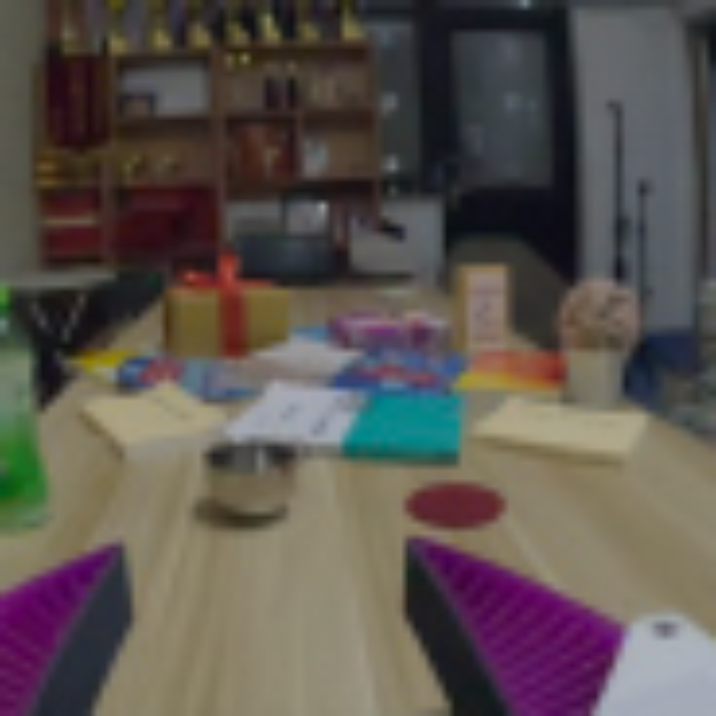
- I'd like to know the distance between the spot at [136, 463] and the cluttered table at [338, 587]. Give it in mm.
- 308 mm
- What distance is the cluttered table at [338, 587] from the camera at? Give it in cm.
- 48.8 cm
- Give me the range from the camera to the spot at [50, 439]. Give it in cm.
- 74.9 cm
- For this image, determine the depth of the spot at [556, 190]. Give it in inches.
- 154.3 in
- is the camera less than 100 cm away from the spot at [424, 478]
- yes
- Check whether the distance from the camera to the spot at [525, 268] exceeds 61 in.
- yes
